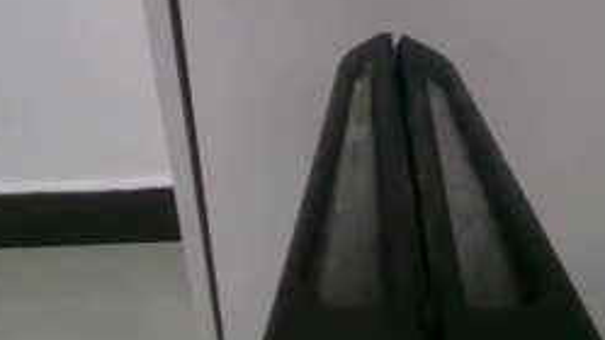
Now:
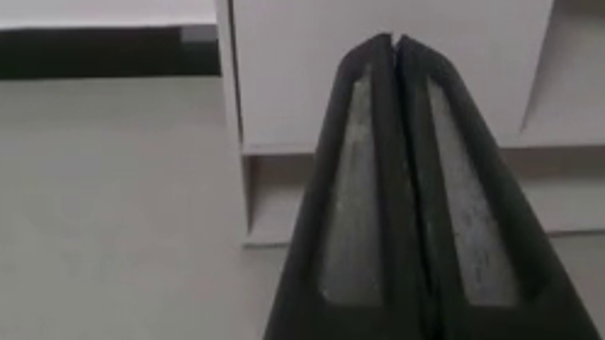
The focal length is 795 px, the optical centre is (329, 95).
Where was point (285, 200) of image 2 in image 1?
out of view
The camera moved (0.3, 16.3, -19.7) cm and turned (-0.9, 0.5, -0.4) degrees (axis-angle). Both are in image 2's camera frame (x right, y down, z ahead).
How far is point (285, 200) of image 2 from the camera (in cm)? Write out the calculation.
In image 1: out of view, so can't triangulate
Depth ≈ 86.8 cm
